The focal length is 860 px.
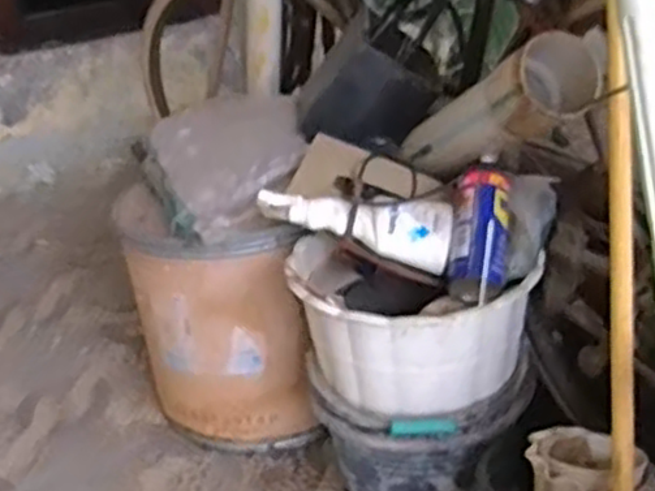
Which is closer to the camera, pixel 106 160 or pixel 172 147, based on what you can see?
pixel 172 147

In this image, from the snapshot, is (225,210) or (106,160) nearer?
(225,210)

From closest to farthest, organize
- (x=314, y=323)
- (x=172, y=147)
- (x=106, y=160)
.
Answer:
(x=314, y=323) < (x=172, y=147) < (x=106, y=160)

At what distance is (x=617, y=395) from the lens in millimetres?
892

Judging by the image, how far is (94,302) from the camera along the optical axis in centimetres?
196.4

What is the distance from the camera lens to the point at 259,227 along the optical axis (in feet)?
4.103

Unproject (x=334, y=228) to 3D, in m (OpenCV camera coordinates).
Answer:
(0.008, -0.021, 1.089)

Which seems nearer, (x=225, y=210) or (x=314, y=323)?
(x=314, y=323)

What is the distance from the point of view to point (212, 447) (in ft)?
4.776

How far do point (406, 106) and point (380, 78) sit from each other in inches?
2.14

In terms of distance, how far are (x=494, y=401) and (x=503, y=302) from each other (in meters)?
0.141

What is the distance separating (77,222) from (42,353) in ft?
1.997

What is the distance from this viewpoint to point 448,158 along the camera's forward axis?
1146 mm

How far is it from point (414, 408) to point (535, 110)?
397mm

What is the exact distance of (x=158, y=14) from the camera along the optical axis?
1925mm

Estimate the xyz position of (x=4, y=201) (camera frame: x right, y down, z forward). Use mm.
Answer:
(-942, -130, 2564)

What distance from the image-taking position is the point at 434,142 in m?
1.155

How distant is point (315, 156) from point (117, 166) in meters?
1.563

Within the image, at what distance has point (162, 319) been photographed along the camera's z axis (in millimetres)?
1364

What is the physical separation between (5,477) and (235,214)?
2.043 feet

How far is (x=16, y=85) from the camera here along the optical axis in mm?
2708

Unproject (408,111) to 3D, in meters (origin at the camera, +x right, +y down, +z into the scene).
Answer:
(0.116, -0.193, 1.234)

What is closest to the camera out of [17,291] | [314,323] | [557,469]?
[557,469]
